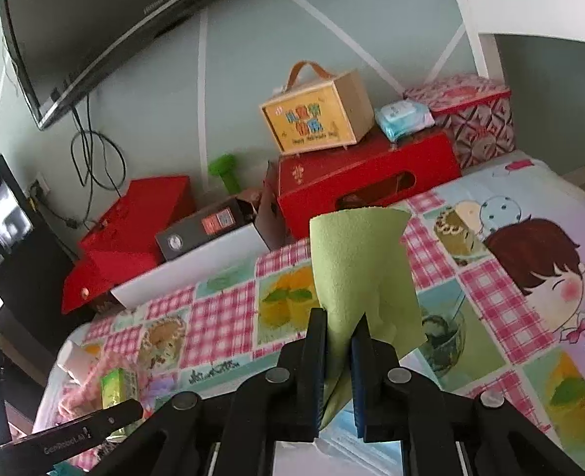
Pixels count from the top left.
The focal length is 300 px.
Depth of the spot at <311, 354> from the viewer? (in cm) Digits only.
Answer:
8.7
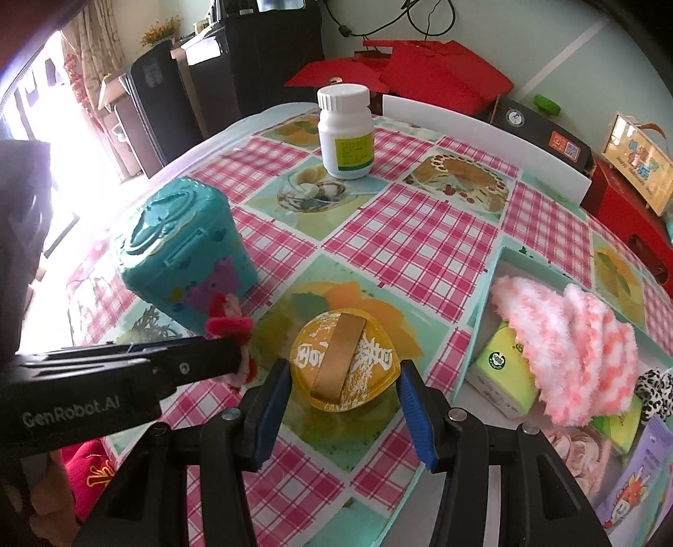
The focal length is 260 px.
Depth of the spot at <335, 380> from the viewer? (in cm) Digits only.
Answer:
10.5
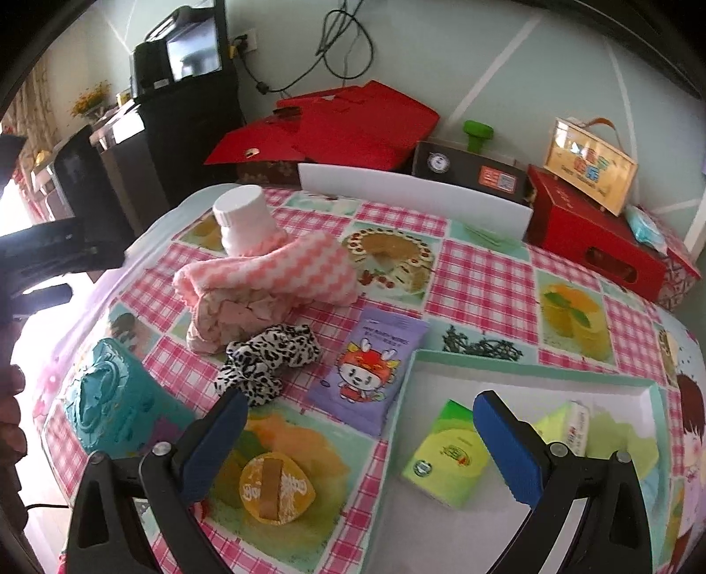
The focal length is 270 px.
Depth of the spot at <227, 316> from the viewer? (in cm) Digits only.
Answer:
19.8
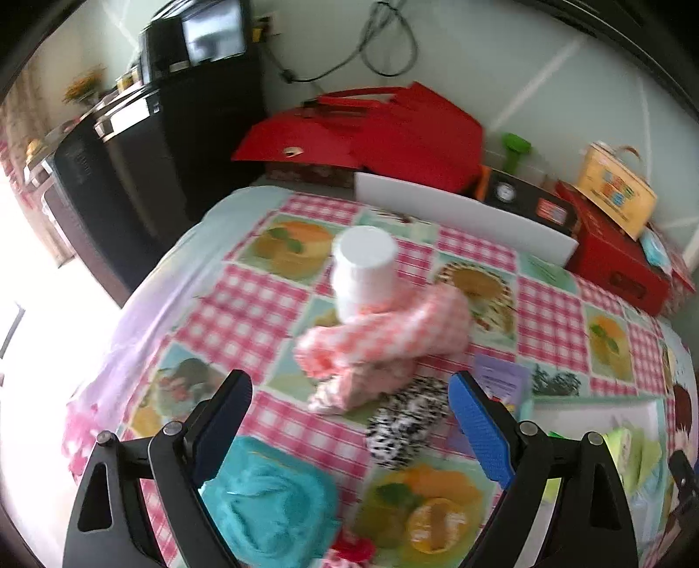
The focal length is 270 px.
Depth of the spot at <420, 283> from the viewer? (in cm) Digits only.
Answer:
30.6
